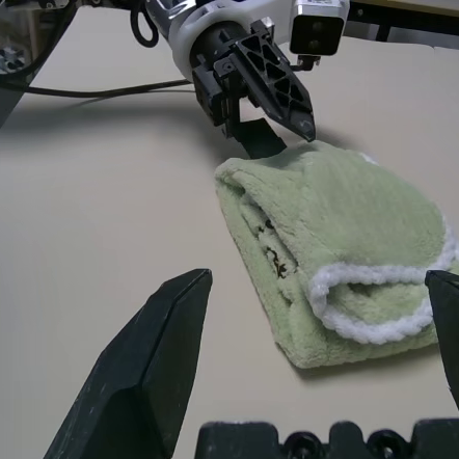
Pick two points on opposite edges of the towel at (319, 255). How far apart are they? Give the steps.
True size ≈ 12.1 cm
Edge pixels: (254, 283), (437, 207)
Size in the image = √((437 - 254)² + (283 - 207)²) = 198 px
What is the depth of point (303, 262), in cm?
20.9
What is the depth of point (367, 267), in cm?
21.0
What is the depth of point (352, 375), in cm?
20.7
